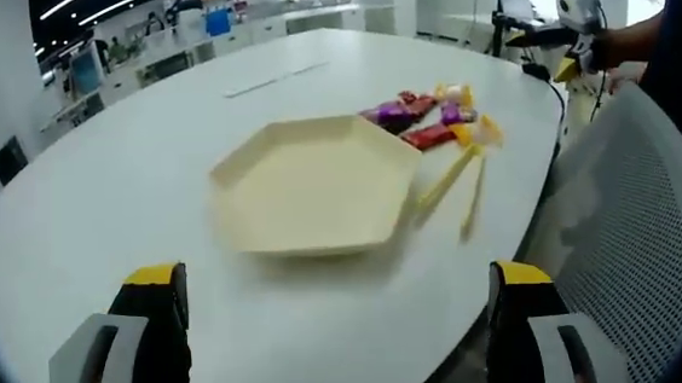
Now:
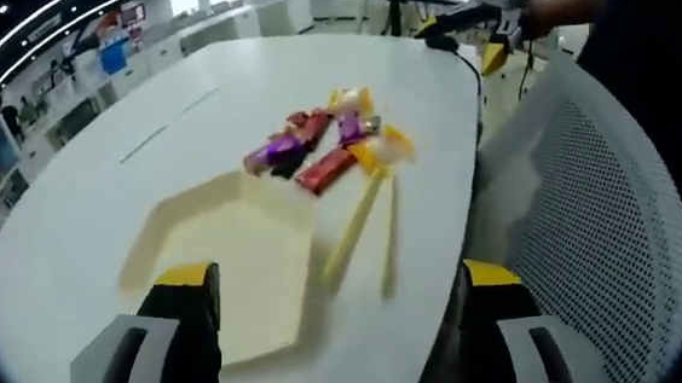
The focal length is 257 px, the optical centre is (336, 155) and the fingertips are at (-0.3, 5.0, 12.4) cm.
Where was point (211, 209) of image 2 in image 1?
[319, 140]
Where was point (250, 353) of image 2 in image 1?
[340, 242]
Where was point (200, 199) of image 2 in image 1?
[310, 130]
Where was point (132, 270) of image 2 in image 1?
[228, 169]
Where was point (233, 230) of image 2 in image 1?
[339, 159]
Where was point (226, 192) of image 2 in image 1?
[337, 130]
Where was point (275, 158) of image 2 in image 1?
[385, 119]
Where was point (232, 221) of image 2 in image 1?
[338, 153]
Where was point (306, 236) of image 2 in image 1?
[407, 174]
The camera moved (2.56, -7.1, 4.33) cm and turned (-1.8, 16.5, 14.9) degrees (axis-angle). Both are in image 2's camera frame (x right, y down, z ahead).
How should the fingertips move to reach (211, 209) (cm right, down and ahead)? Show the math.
In image 1: (319, 140)
Lens distortion: too large to triangulate
Depth by eye ~ 26.9 cm
Right of the camera ~ -14.6 cm
Down from the camera ~ 6.3 cm
Offset = (right, down, depth) - fingertips = (-14.6, 6.3, 26.9) - (-0.3, 5.0, 12.4) = (-14.3, 1.3, 14.5) cm
Would the fingertips close on that exact spot? no
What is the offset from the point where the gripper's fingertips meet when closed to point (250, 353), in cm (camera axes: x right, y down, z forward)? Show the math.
In image 1: (340, 242)
Lens distortion: too large to triangulate
Depth by eye ~ 13.9 cm
Right of the camera ~ -6.3 cm
Down from the camera ~ 14.6 cm
Offset = (right, down, depth) - fingertips = (-6.3, 14.6, 13.9) - (-0.3, 5.0, 12.4) = (-6.0, 9.6, 1.5) cm
Would the fingertips close on that exact spot? no
